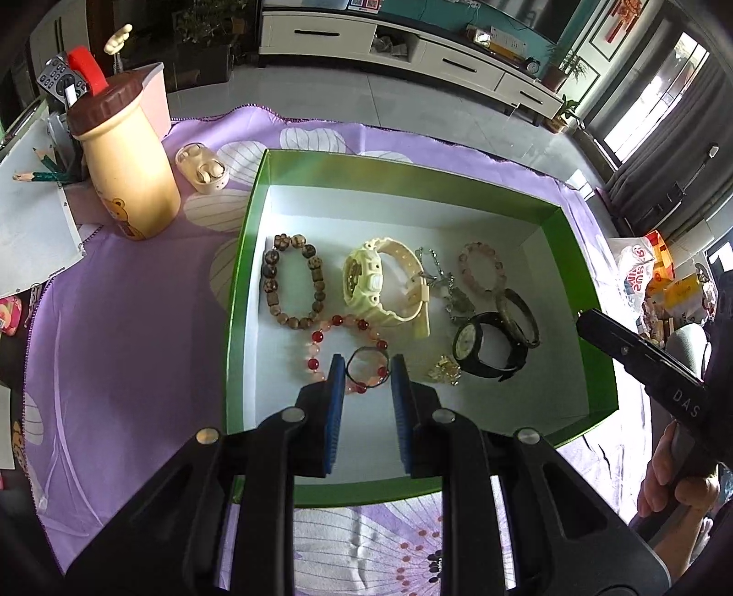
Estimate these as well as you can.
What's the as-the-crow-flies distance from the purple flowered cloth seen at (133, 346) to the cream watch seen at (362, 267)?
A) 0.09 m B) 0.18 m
B
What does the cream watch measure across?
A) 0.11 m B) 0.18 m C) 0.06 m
C
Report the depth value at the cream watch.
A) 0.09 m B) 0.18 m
B
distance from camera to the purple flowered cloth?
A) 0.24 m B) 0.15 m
B
